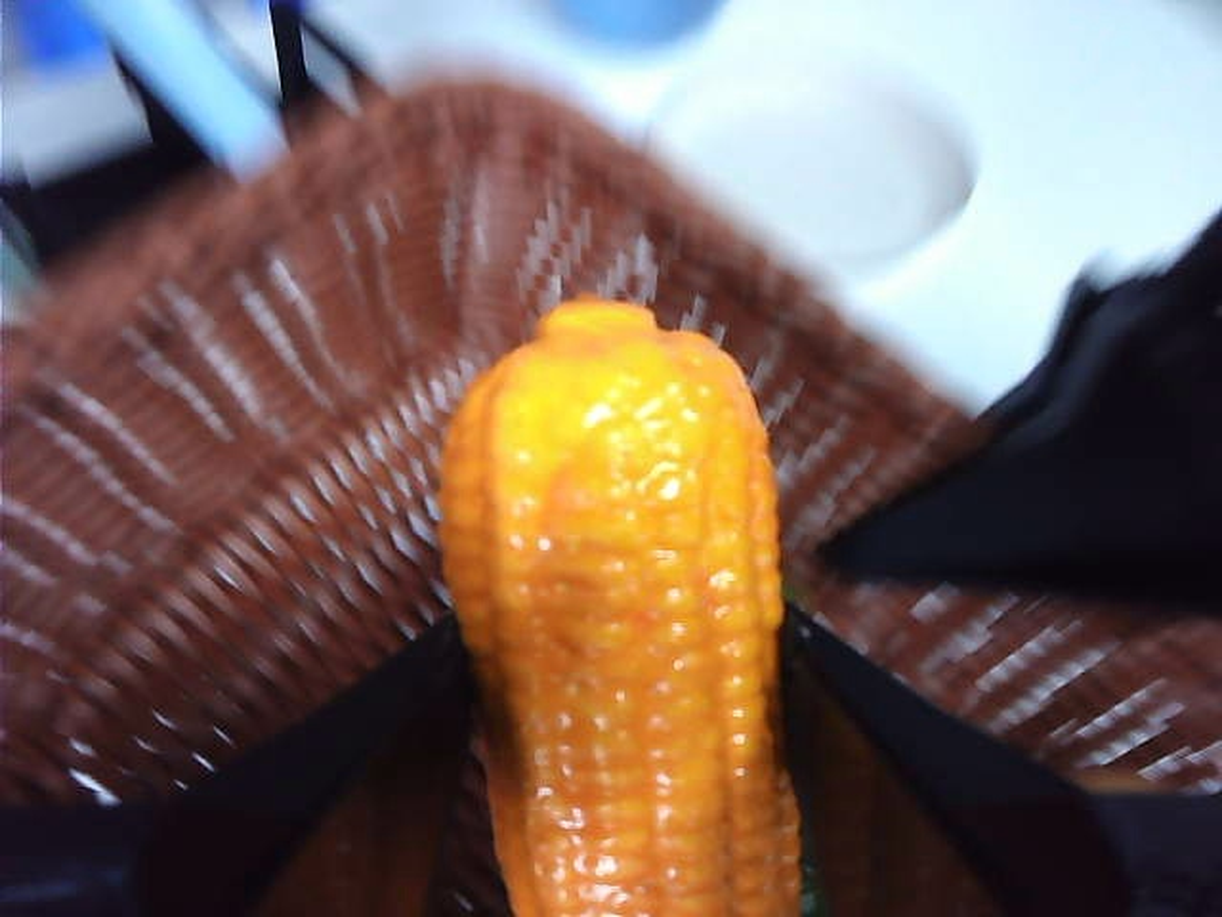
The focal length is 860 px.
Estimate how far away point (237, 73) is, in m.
0.35
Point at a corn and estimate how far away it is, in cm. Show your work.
Position in the image: (608, 491)
Endpoints: (460, 623), (780, 601)
Span in pixels = √((780 - 460)² + (623 - 601)²) = 321 px
Real span ≈ 4.4 cm
Distance = focal length · real span / span in pixels = 860 · 4.4 / 321 = 11.8 cm
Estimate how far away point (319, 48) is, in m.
0.47
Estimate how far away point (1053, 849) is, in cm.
6.2
